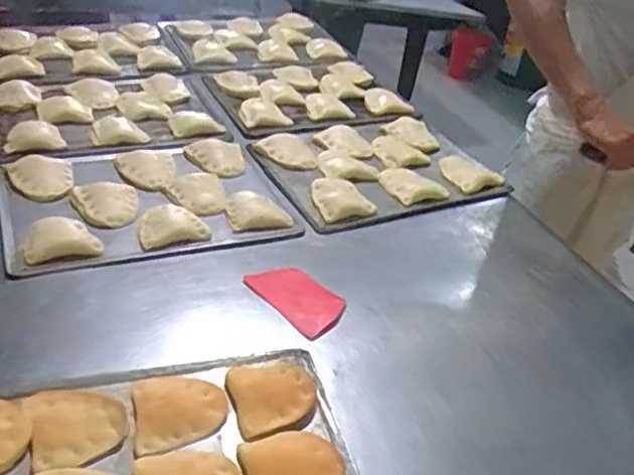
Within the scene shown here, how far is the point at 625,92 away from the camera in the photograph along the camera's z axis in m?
1.19

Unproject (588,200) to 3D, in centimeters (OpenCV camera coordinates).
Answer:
(58.6, -7.9, 133.1)

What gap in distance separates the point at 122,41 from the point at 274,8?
123.6cm

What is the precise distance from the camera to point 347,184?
115.1 centimetres

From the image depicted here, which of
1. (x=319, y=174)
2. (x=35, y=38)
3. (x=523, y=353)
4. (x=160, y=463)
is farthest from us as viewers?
(x=35, y=38)

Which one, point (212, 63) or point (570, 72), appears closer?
point (570, 72)

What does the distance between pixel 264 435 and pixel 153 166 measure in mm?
623

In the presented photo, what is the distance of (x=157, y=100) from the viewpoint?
4.436ft

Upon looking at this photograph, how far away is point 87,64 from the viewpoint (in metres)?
1.46

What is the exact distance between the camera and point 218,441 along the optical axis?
68.0 cm

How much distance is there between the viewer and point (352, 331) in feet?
2.81

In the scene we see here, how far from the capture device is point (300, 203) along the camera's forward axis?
110.8 centimetres

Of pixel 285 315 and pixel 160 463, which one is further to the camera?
pixel 285 315

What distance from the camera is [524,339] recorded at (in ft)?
2.85

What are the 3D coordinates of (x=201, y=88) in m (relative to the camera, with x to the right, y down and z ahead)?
(-0.271, -0.352, 1.451)

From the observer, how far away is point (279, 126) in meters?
1.33

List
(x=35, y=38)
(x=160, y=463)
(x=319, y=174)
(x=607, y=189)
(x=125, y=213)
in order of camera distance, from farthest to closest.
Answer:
1. (x=35, y=38)
2. (x=607, y=189)
3. (x=319, y=174)
4. (x=125, y=213)
5. (x=160, y=463)

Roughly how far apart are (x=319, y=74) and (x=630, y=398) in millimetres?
1106

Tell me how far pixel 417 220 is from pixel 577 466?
20.45 inches

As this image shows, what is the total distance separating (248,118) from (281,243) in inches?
16.94

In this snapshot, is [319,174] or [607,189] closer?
[319,174]

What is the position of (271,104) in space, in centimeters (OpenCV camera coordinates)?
(-10.2, -29.8, 137.9)

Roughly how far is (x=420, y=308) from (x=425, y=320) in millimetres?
28
